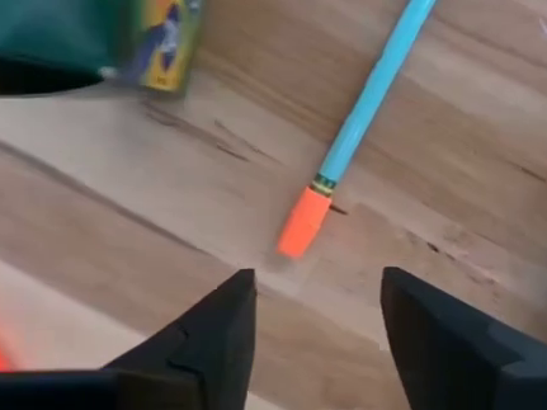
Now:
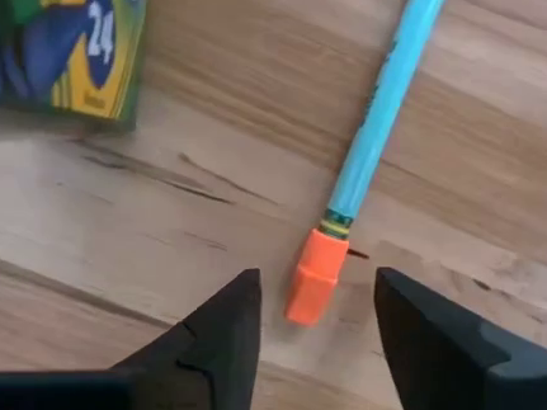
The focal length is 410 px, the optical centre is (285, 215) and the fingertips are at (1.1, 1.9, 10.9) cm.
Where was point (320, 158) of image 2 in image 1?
[317, 133]
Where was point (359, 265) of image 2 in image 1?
[339, 219]
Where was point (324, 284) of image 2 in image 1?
[310, 228]
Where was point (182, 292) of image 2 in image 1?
[205, 222]
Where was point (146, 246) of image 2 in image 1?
[183, 186]
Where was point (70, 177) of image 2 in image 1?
[137, 129]
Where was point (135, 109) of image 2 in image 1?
[187, 85]
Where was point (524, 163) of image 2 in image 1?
[478, 155]
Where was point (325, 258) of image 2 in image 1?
[312, 209]
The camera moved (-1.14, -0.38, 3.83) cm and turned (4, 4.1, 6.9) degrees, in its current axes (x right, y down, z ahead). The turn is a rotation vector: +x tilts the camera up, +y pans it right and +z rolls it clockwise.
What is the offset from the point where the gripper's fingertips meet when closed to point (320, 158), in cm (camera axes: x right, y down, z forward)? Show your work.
In image 1: (317, 133)
Lens distortion: small
With the camera's turn undone = (317, 133) rotated by (-4, -4.1, -6.9) degrees = (279, 161)
Disparity in x = 279 - 320 = -41 px
Pixels from centre = 279 - 285 = -6 px
Depth = (focal length * move right - pixels from centre * move ahead) / disparity = (410 * (-1.14) - (-6) * 3.83) / (-41) = (-467.4 - (-22.98)) / (-41) = -444.42 / (-41) = 10.8 cm
Right of the camera = (x - centre x) * depth / focal length = (320 - 285) * 10.8 / 410 = 0.9 cm
Down from the camera = (y - centre y) * depth / focal length = (158 - 215) * 10.8 / 410 = -1.5 cm
Offset = (right, down, depth) - fingertips = (0.9, -1.5, 10.8) - (1.1, 1.9, 10.9) = (-0.2, -3.4, -0.1) cm
Would the fingertips close on that exact spot? no
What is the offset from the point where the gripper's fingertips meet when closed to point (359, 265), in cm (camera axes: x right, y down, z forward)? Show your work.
In image 1: (339, 219)
Lens distortion: small
With the camera's turn undone = (339, 219) rotated by (-4, -4.1, -6.9) degrees = (311, 243)
Disparity in x = 311 - 359 = -48 px
Pixels from centre = 311 - 285 = 26 px
Depth = (focal length * move right - pixels from centre * move ahead) / disparity = (410 * (-1.14) - 26 * 3.83) / (-48) = (-467.4 - 99.58) / (-48) = -566.98 / (-48) = 11.8 cm
Right of the camera = (x - centre x) * depth / focal length = (359 - 285) * 11.8 / 410 = 2.1 cm
Down from the camera = (y - centre y) * depth / focal length = (265 - 215) * 11.8 / 410 = 1.4 cm
Offset = (right, down, depth) - fingertips = (2.1, 1.4, 11.8) - (1.1, 1.9, 10.9) = (1.0, -0.5, 0.9) cm
Would the fingertips close on that exact spot? maybe
